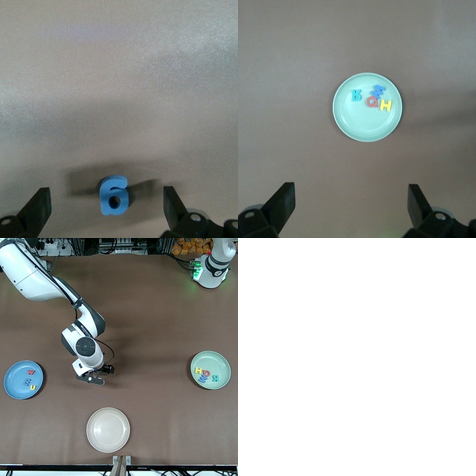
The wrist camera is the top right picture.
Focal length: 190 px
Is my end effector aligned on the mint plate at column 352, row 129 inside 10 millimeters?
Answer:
nope
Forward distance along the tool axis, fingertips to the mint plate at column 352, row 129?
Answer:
Looks like 41.9 centimeters.
